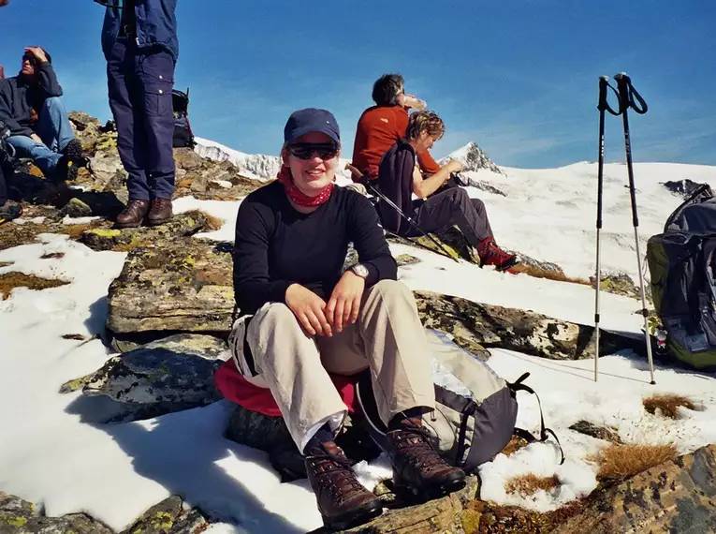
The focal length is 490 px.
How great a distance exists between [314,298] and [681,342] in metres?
4.72

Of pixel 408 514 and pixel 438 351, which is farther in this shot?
pixel 438 351

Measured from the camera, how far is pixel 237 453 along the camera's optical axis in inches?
136

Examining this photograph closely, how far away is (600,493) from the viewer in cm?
288

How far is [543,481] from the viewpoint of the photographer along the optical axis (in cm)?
320

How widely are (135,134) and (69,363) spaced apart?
13.6ft

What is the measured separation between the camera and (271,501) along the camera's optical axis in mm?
3002

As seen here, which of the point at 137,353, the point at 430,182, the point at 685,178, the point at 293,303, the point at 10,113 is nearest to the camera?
the point at 293,303

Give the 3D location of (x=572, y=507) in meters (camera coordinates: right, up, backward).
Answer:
(1.29, -1.44, -2.93)

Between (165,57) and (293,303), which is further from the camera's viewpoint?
(165,57)

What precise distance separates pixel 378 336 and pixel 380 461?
1079 mm

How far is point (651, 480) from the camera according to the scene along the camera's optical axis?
9.10 feet

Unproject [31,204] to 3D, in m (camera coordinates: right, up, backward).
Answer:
(-6.83, 1.30, -10.19)

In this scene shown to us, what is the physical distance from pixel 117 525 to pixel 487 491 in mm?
2223

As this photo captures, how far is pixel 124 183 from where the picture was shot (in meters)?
11.5

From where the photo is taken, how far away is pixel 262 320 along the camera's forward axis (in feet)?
9.29

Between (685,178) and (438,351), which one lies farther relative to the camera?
(685,178)

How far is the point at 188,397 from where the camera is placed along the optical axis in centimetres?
409

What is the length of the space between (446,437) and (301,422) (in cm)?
111

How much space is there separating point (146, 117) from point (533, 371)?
632cm

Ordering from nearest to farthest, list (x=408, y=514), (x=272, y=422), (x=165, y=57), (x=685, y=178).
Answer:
1. (x=408, y=514)
2. (x=272, y=422)
3. (x=165, y=57)
4. (x=685, y=178)

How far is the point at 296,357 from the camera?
2697 mm

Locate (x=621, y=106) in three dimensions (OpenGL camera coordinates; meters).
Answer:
(3.07, 1.88, -5.69)
